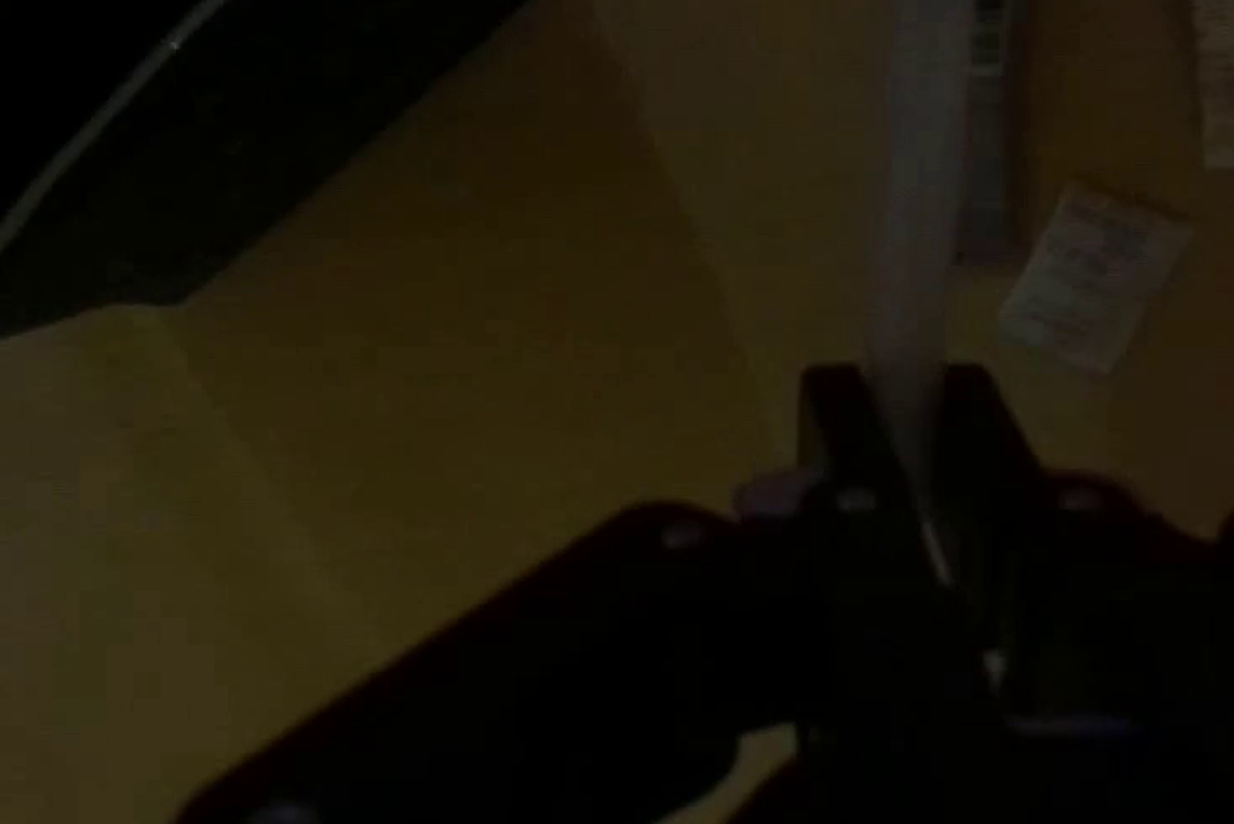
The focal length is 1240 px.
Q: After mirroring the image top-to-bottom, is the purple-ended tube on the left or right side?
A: right
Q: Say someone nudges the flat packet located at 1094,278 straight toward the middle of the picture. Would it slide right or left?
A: left
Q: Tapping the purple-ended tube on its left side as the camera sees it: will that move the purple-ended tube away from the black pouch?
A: yes
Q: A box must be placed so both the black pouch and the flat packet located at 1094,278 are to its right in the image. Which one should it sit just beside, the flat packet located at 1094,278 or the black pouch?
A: the black pouch
